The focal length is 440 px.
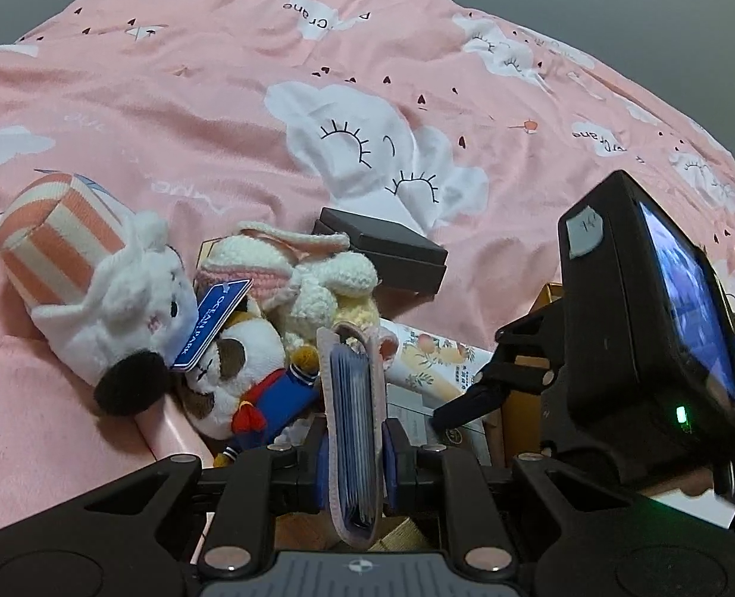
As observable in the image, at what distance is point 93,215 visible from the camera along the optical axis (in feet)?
0.521

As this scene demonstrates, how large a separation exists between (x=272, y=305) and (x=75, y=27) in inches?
23.56

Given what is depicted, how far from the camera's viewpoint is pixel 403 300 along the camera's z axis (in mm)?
322

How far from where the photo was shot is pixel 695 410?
0.273 ft

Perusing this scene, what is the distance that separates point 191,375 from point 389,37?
1.991 ft

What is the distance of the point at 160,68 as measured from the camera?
1.300ft

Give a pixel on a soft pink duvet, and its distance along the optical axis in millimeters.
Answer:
(178, 122), 336 millimeters

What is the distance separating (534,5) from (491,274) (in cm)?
201.0

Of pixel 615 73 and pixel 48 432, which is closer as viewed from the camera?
pixel 48 432

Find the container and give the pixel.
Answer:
(526, 408)

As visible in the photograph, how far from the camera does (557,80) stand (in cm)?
83.5

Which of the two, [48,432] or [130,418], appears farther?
[130,418]

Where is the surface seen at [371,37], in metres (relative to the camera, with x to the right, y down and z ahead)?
(0.007, -0.396, 0.592)

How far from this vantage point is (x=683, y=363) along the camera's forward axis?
0.268 ft

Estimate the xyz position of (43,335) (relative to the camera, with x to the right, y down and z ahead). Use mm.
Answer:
(-152, 15, 168)

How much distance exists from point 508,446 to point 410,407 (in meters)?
0.079

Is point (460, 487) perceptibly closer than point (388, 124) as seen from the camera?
Yes

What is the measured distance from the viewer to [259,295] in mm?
241

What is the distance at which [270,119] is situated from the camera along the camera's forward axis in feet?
1.190
